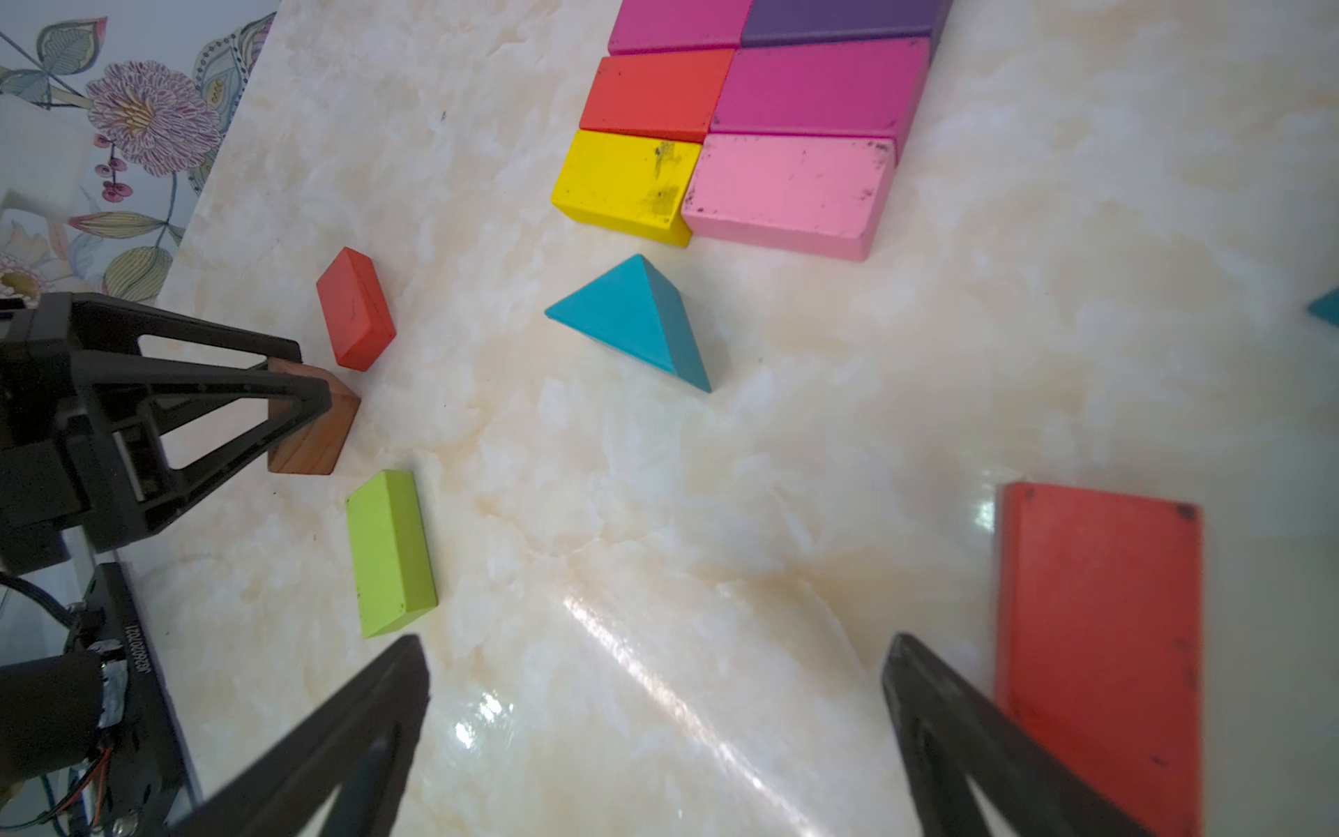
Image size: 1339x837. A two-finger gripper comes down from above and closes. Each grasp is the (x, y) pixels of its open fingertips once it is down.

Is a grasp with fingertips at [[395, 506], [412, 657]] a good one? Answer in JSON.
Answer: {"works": false, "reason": "finger_hits_object"}

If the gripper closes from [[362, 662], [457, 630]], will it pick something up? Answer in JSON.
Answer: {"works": false, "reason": "slips"}

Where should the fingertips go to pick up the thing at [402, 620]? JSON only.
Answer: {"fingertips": [[352, 621], [446, 468]]}

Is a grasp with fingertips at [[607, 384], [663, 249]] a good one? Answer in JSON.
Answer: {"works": true}

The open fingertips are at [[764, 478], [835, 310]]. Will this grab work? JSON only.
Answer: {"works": false, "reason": "misses"}

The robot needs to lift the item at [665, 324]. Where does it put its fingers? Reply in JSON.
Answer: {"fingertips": [[625, 394], [683, 255]]}

